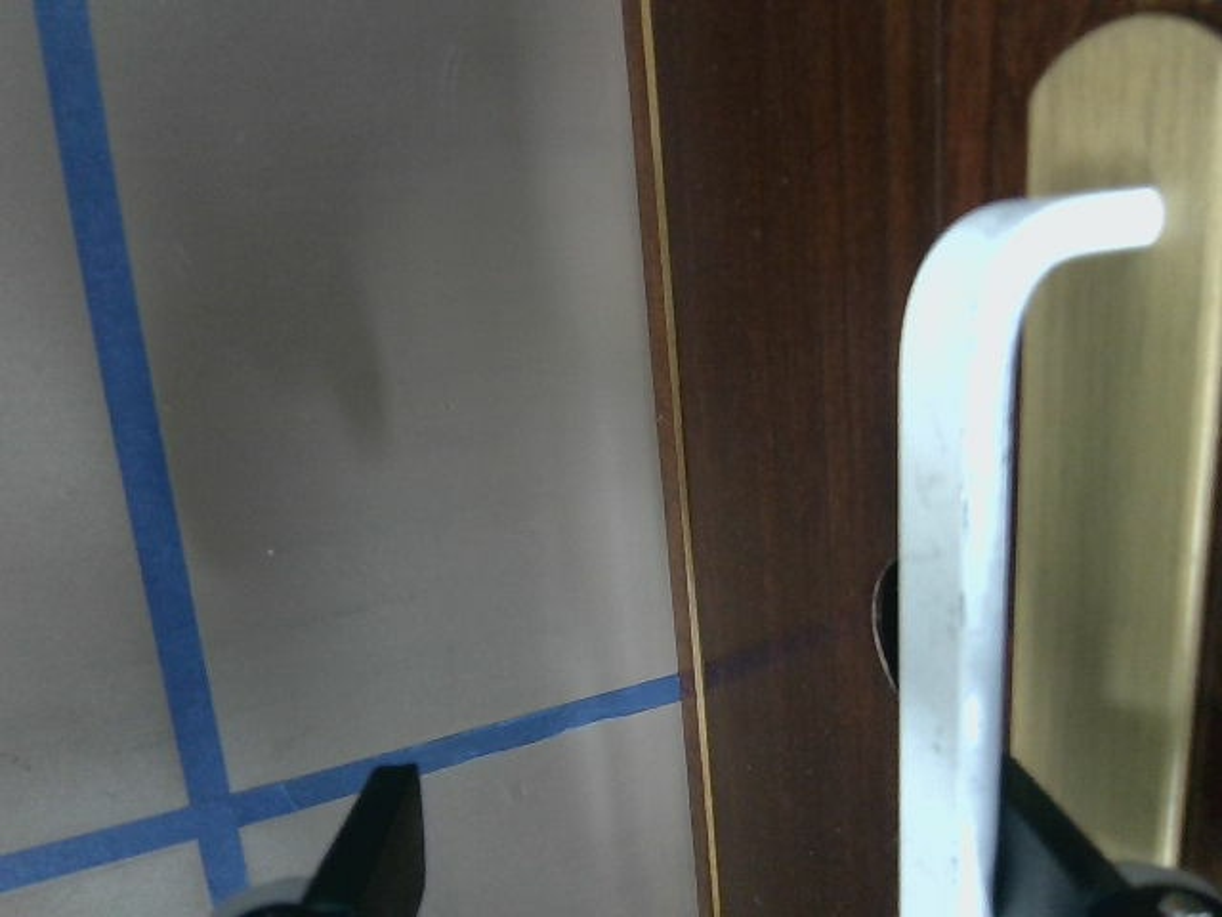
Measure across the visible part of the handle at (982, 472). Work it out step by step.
True size: about 8.6 cm
Edges: (901, 799), (1051, 199)
Size in pixels = sqrt((1051 - 901)^2 + (799 - 199)^2) = 618 px
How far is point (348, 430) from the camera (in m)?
0.233
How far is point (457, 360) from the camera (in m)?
0.241
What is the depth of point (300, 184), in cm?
21.7
